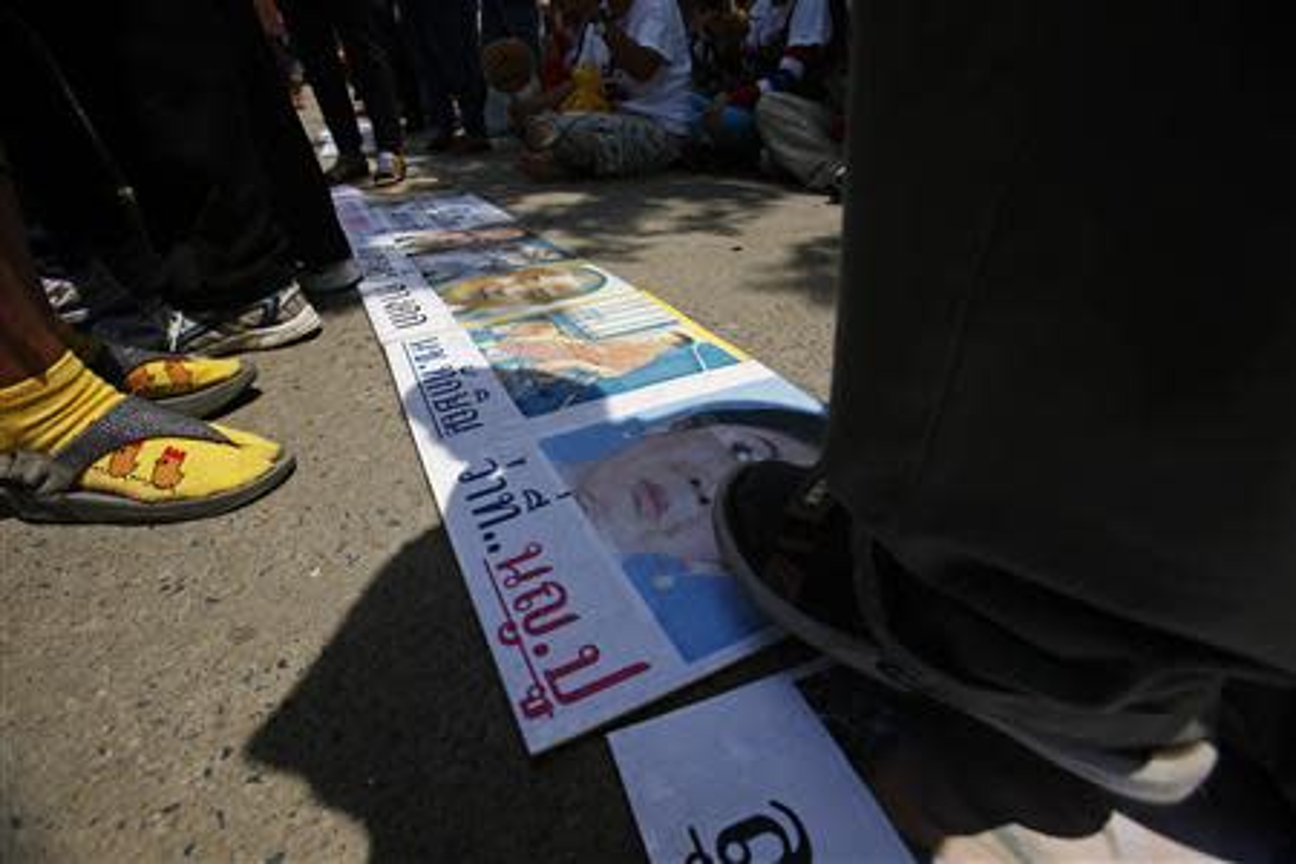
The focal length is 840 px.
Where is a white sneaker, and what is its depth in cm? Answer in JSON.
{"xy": [246, 326], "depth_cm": 120.3}
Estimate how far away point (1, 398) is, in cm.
77.3
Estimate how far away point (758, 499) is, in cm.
69.7
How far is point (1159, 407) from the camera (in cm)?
41.8
